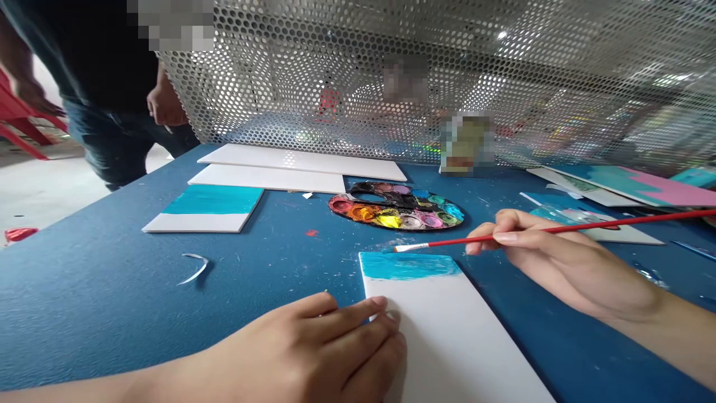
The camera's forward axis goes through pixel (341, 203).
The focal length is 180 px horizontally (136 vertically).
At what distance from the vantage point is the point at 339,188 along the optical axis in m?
0.314

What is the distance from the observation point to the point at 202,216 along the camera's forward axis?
216 millimetres

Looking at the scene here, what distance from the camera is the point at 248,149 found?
403mm

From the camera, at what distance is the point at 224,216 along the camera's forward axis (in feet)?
0.724

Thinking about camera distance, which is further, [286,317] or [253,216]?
[253,216]

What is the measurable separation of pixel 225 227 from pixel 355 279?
161 millimetres

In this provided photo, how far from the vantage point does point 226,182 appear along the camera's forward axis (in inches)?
11.32

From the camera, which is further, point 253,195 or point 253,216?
point 253,195

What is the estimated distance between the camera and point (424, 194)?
33.6cm

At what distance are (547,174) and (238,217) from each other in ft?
2.499

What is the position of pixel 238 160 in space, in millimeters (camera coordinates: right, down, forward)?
(-199, -111, 350)

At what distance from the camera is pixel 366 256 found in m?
0.197

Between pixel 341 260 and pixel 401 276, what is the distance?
6.3 cm

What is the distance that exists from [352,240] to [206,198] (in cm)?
21.1

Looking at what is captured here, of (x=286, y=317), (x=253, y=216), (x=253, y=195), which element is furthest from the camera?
(x=253, y=195)

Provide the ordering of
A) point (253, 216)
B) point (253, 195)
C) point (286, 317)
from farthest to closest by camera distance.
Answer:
point (253, 195) → point (253, 216) → point (286, 317)

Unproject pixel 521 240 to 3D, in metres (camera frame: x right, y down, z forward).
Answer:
(0.140, 0.038, 0.141)

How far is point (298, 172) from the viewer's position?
0.351 m

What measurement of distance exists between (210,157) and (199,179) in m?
0.095

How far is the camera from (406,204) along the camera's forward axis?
0.971ft

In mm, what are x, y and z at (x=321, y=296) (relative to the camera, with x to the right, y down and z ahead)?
(-13, 81, 120)

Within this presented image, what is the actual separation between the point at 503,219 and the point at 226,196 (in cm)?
32.7
